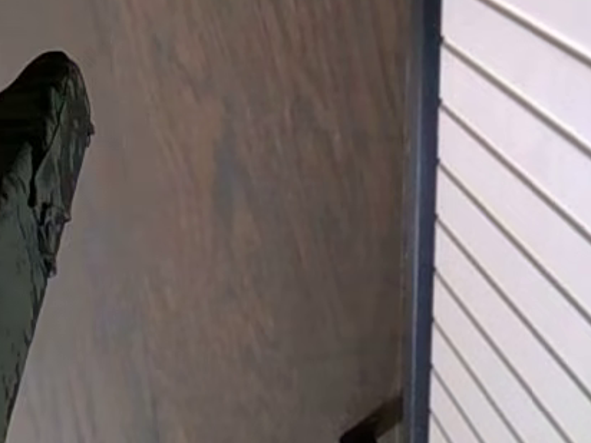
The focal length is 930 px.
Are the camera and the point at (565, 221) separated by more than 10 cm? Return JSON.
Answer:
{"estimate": true}
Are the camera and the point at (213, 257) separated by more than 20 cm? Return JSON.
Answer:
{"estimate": true}
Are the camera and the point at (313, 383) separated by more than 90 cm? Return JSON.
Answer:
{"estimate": false}
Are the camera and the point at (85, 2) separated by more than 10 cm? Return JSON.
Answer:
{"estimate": true}
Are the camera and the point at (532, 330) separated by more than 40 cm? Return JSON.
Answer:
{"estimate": false}
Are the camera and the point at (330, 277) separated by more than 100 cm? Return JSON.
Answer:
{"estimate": false}
